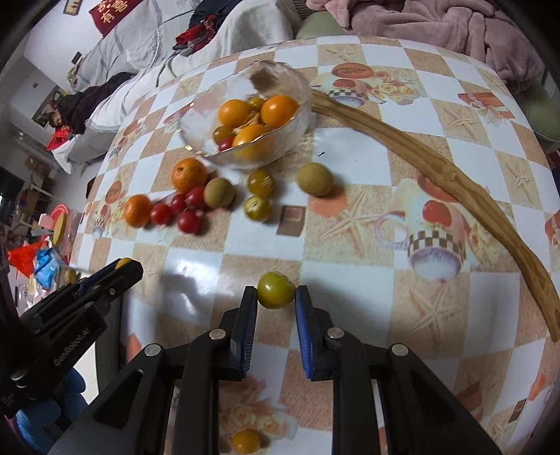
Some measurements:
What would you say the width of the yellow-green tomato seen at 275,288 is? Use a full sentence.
Measured across, the yellow-green tomato seen at 275,288 comes to 2.2 centimeters.
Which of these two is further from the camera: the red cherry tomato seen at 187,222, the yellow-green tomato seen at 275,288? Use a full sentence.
Of the pair the red cherry tomato seen at 187,222 and the yellow-green tomato seen at 275,288, the one farther out is the red cherry tomato.
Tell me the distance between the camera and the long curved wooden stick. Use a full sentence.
From the lens, the long curved wooden stick is about 12.9 centimeters away.
